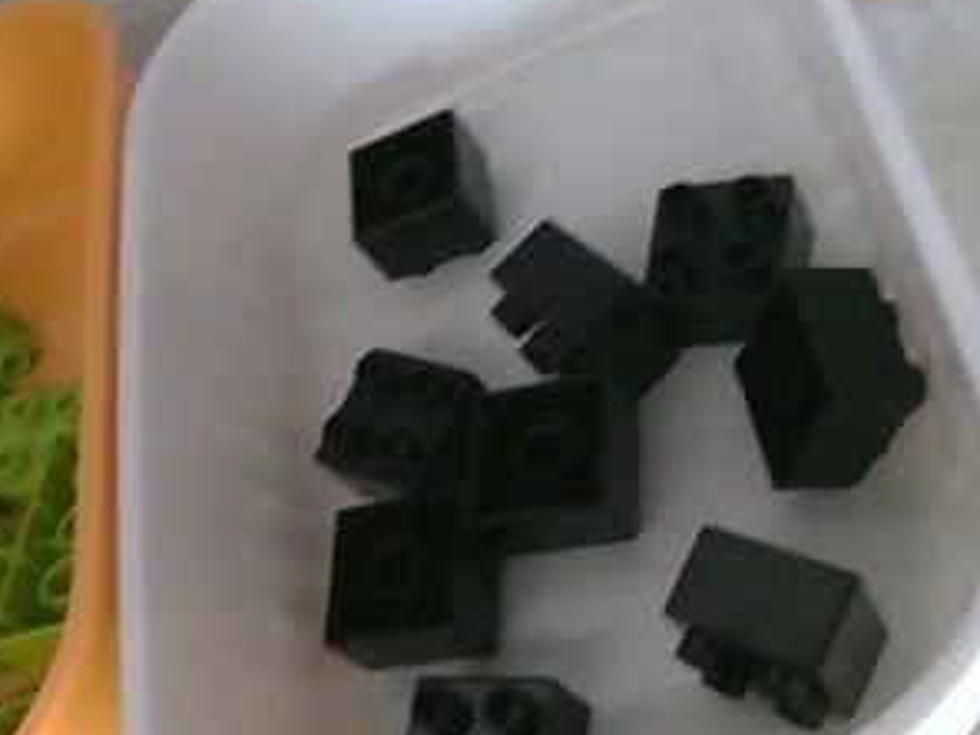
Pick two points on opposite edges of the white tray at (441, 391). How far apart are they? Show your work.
True size: about 16.2 cm
Opposite edges: (121, 499), (944, 224)
Size in the image = sqrt((944 - 121)^2 + (499 - 224)^2) = 868 px
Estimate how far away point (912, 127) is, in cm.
30.3
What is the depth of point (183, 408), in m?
0.283
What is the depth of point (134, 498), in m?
0.257
